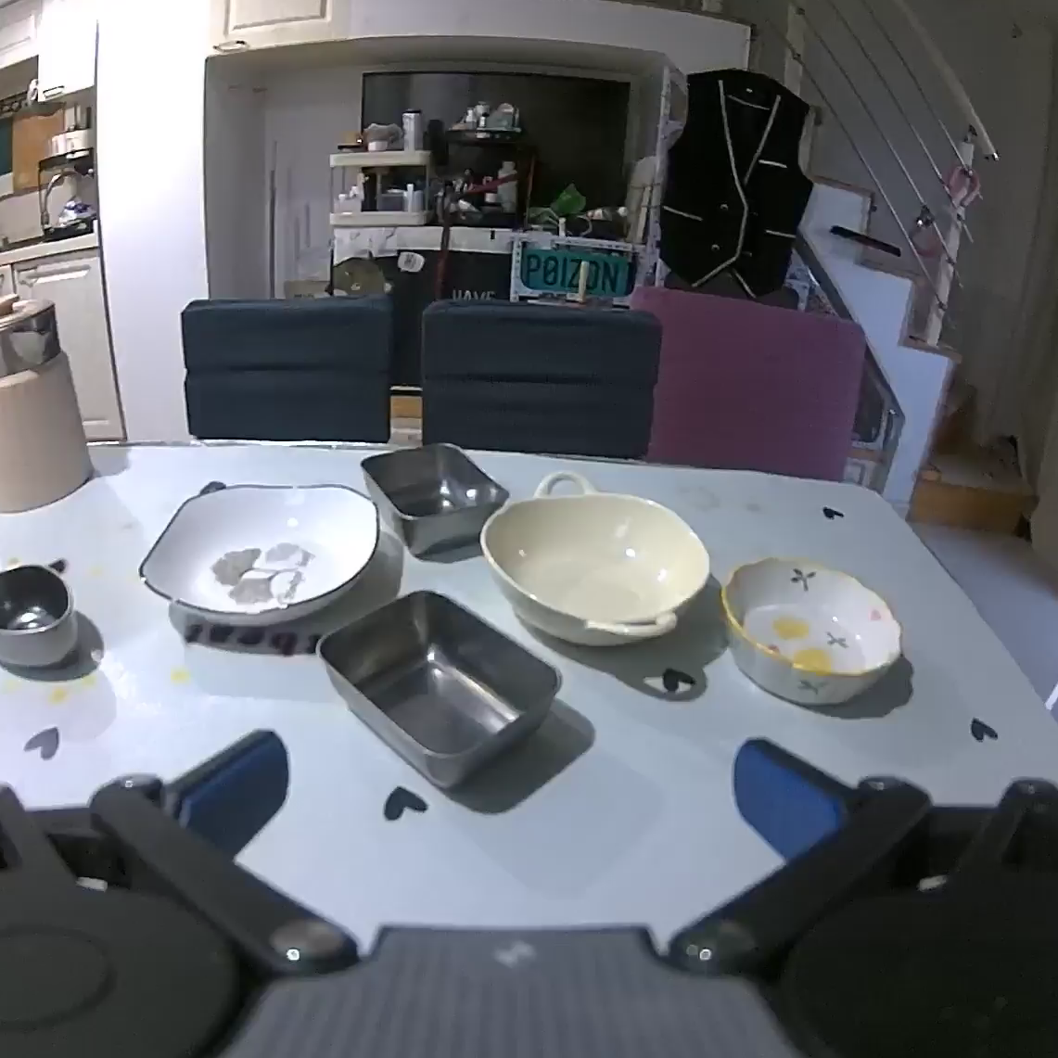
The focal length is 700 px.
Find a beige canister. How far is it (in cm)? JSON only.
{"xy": [25, 423], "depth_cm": 58.9}
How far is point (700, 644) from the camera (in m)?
0.527
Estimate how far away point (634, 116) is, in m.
2.039
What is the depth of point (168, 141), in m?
1.711
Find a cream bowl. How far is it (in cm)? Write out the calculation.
Pixel: (596, 569)
Edges: (485, 526), (690, 601)
Apparent size = √((690 - 485)² + (601 - 526)²) = 218 px
True size ≈ 17.3 cm
Distance = focal length × true size / apparent size = 700 × 17.3 / 218 = 55.6 cm
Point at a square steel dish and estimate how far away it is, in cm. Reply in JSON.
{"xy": [447, 691], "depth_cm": 46.3}
